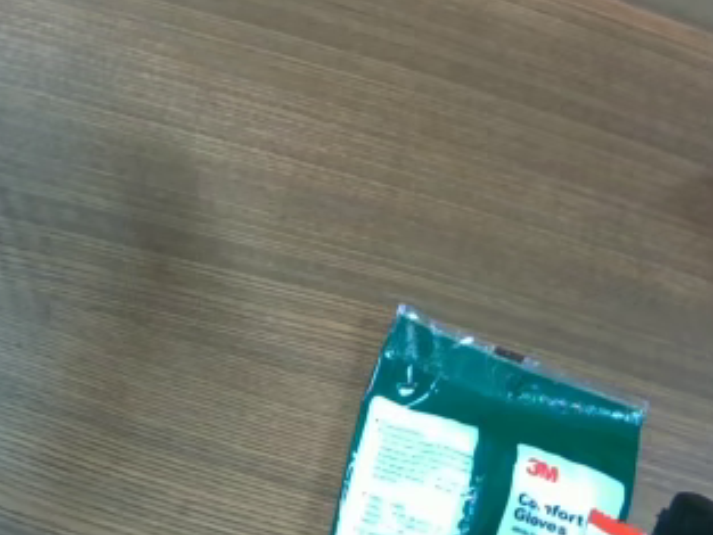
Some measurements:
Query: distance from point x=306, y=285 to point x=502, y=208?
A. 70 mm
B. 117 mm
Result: B
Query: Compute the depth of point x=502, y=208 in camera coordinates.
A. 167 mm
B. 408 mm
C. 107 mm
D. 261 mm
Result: B
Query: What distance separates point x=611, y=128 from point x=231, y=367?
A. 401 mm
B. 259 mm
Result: B
